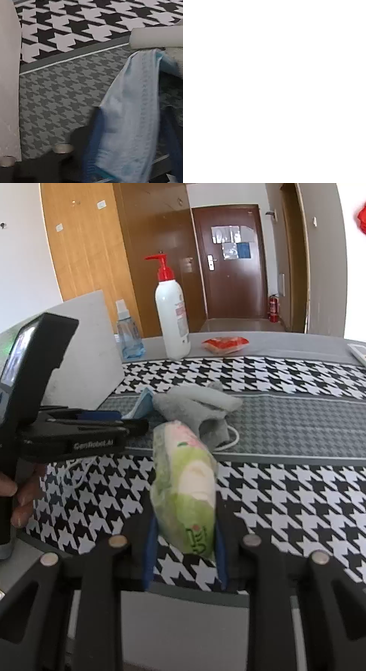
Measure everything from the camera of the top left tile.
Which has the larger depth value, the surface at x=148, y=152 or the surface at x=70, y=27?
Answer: The surface at x=70, y=27.
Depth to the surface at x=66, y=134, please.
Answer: 5.3 inches.
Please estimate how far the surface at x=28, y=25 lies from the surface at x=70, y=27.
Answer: 2.1 inches.
